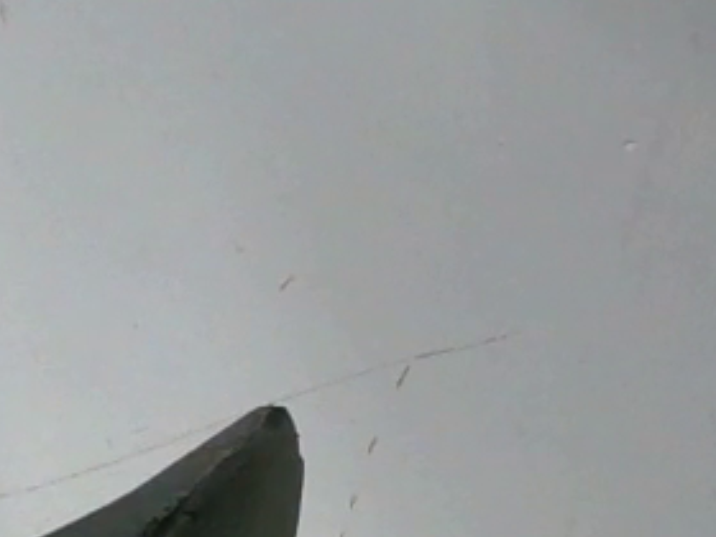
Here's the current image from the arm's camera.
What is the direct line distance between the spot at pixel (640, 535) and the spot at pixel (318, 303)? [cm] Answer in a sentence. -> The Euclidean distance from the spot at pixel (640, 535) to the spot at pixel (318, 303) measures 11.0 centimetres.
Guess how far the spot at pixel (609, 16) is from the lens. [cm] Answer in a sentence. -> In this image, the depth of the spot at pixel (609, 16) is roughly 27.8 centimetres.
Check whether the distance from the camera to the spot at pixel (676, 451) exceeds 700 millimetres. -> No
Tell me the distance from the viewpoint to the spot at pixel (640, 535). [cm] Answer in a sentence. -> Along the camera's viewing axis, the spot at pixel (640, 535) is 29.4 centimetres out.
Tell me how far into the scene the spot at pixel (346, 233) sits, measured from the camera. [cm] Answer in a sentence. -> The spot at pixel (346, 233) has a depth from the camera of 28.0 centimetres.
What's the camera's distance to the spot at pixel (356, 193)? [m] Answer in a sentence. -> In camera coordinates, the spot at pixel (356, 193) has a depth of 0.279 metres.
